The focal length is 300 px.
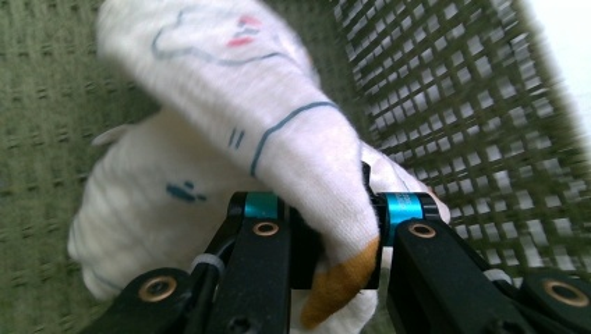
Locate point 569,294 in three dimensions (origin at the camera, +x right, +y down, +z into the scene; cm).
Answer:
(4.9, 2.3, 5.4)

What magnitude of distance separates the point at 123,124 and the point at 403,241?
159 millimetres

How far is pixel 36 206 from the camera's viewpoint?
0.144 m

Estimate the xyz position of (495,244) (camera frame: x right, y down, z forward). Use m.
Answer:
(0.106, 0.041, 0.159)

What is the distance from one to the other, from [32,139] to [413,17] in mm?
214

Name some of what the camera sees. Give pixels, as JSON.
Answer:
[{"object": "sock", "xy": [279, 139]}]

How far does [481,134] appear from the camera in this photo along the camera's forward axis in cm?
15.4

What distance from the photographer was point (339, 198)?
74 millimetres

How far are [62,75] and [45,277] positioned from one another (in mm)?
103

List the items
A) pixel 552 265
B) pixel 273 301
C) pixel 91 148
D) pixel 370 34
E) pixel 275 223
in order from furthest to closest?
pixel 370 34 → pixel 91 148 → pixel 552 265 → pixel 275 223 → pixel 273 301

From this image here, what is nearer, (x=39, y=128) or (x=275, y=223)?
(x=275, y=223)

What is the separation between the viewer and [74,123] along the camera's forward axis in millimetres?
157

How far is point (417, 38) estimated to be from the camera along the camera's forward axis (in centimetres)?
17.6

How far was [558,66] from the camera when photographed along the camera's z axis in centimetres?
12.3

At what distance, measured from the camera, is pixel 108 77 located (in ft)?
0.554

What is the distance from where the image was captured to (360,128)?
0.223 m

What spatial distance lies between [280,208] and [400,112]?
0.143m
